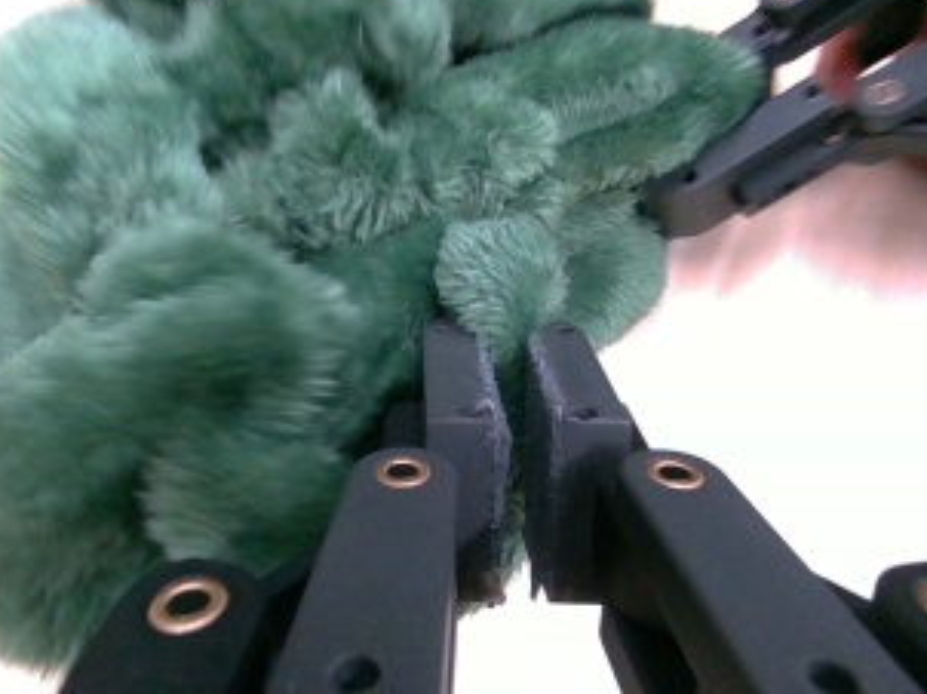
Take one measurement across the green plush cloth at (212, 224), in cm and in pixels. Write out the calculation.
Real span: about 6.5 cm
Opposite edges: (4, 38), (400, 392)
Span in the image = sqrt((400 - 4)^2 + (392 - 38)^2) = 531 px
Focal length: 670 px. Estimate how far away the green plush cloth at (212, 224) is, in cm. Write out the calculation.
Depth = focal length * real span / span in the image = 670 * 6.5 / 531 = 8.2 cm
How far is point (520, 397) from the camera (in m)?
0.091
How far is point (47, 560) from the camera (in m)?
0.072
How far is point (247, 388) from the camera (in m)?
0.077
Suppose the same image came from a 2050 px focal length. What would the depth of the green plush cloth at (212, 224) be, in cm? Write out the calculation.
Depth = focal length * real span / span in the image = 2050 * 6.5 / 531 = 25.1 cm
